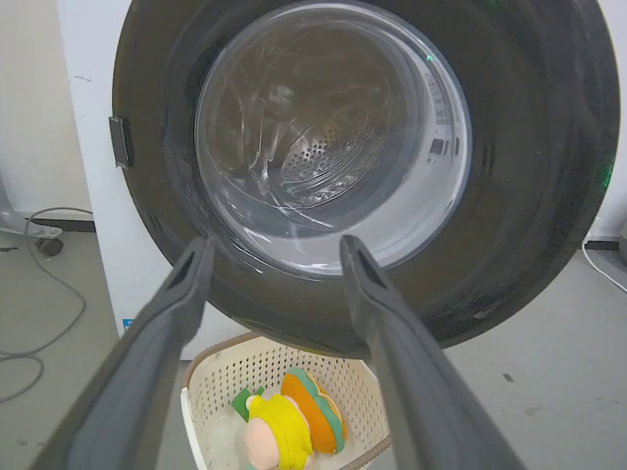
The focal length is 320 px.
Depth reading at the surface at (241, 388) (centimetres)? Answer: approx. 57.2 centimetres
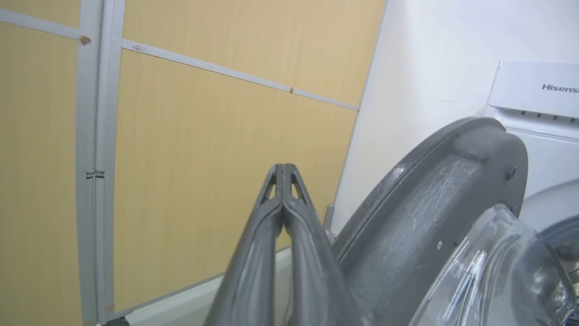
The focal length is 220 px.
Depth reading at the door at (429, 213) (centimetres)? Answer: approx. 15.3 centimetres
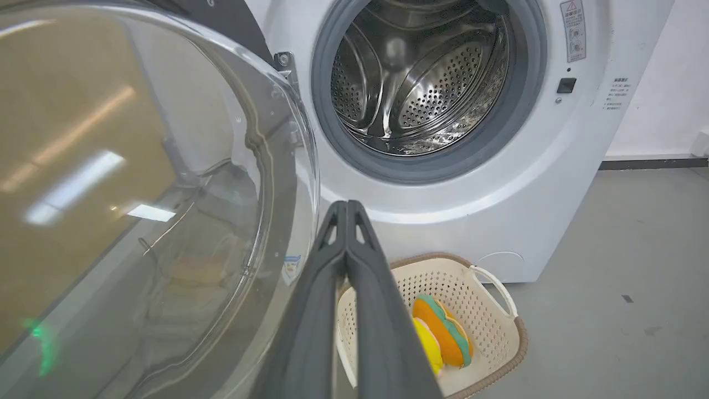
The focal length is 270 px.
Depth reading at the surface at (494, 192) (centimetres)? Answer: approx. 50.1 centimetres
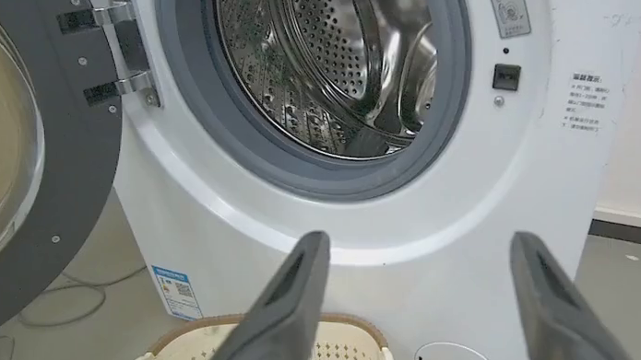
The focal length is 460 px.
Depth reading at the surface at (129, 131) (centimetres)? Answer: approx. 62.0 centimetres
